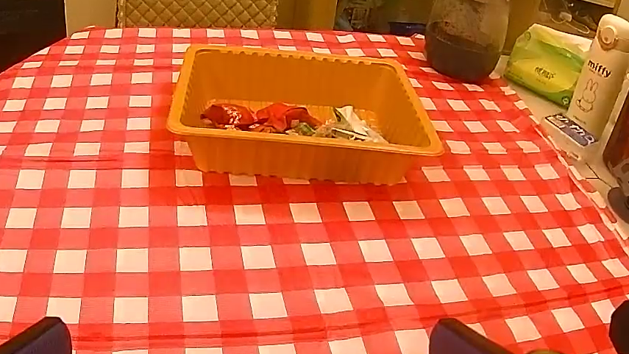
Can the hand, opened 11 centimeters, get around the orange plastic tray? Return a boolean.
=> false
How far away from the viewer does the white bottle sit? (Unit: cm)
=> 68.7
So how far away from us is the orange plastic tray in this picture? (Unit: cm)
=> 68.7
